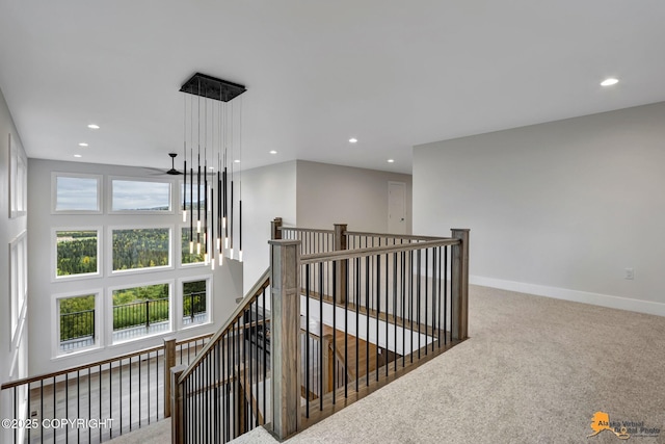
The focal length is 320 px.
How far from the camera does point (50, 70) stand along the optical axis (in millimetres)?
2676

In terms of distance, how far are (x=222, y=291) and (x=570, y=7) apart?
33.6 feet

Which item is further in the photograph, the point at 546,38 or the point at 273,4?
the point at 546,38

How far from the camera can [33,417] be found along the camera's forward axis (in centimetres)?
563

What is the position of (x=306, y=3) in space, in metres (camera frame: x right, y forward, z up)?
(-0.16, 1.86, 1.28)

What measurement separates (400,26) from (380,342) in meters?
3.45

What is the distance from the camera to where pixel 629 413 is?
1950 millimetres

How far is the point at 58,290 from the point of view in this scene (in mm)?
7414

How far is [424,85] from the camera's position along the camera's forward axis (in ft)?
10.00

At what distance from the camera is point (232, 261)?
408 inches

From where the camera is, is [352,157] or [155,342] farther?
[155,342]

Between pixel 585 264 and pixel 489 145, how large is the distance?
6.72ft

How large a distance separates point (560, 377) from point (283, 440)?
2040mm

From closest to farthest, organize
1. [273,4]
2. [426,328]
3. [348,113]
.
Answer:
[273,4]
[426,328]
[348,113]

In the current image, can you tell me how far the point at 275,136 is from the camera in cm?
505

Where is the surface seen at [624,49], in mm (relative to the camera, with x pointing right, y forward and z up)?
(2175, 2367, 1282)

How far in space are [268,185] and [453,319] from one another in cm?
578

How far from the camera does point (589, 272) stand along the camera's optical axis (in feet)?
13.2

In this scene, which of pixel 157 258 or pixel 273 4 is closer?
pixel 273 4

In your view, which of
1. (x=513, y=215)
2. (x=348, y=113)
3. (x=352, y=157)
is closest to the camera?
(x=348, y=113)

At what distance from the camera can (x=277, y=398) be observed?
1.80 meters

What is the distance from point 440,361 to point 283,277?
5.47ft

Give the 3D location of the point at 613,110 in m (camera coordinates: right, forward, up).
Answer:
(3.32, 3.76, 1.31)
